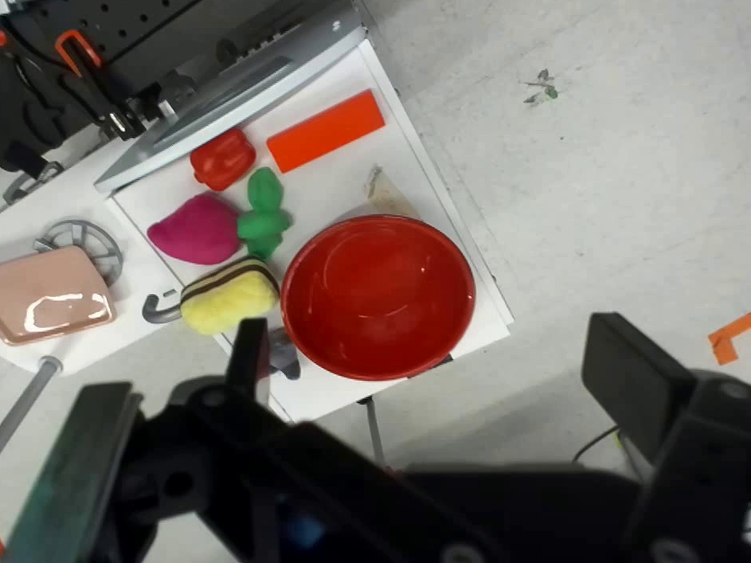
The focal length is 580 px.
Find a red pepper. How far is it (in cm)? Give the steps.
Pixel: (224, 159)
Edge pixels: (196, 178), (250, 143)
Size in pixels = √((250 - 196)² + (178 - 143)²) = 64 px
Actual size ≈ 4.9 cm
Depth = focal length · actual size / size in pixels = 580 · 4.9 / 64 = 44.4 cm
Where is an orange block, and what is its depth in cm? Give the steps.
Pixel: (326, 131)
Edge pixels: (273, 158), (378, 106)
Size in pixels = √((378 - 273)² + (158 - 106)²) = 117 px
Actual size ≈ 9.0 cm
Depth = focal length · actual size / size in pixels = 580 · 9.0 / 117 = 44.6 cm
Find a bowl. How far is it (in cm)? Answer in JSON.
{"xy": [377, 296], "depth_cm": 53.5}
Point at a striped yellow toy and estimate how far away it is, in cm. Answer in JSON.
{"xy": [229, 300], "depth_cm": 48.6}
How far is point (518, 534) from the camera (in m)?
0.08
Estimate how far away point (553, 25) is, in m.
1.17
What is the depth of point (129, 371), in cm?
166.6
